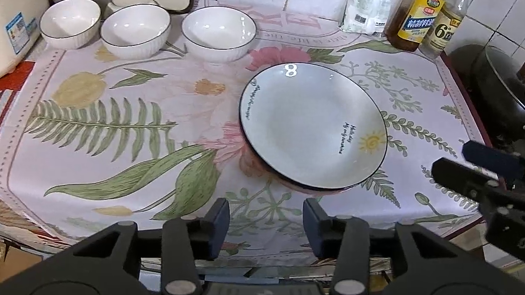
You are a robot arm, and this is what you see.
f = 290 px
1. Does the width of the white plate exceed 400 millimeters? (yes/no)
no
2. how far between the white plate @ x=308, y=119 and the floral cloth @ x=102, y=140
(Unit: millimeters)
approximately 283 millimeters
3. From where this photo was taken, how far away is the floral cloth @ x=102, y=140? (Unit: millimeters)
approximately 343 millimeters
